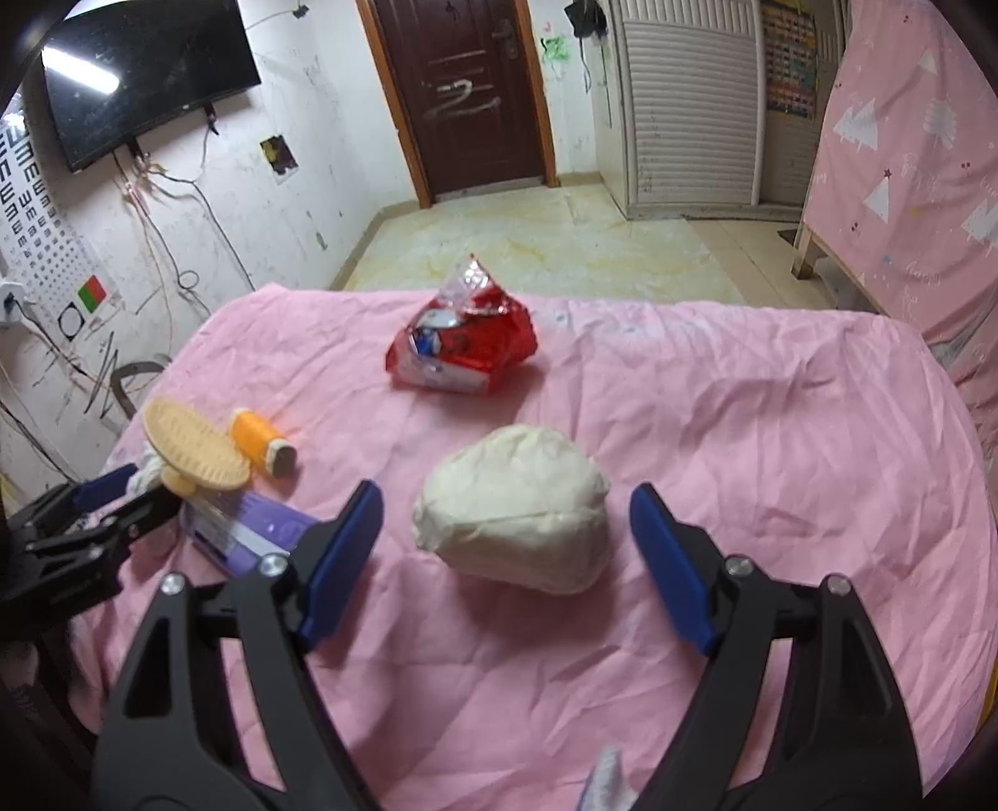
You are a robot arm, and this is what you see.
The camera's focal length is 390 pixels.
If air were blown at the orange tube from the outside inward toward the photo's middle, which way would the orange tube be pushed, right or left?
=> right
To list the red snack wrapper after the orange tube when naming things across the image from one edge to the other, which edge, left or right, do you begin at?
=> left
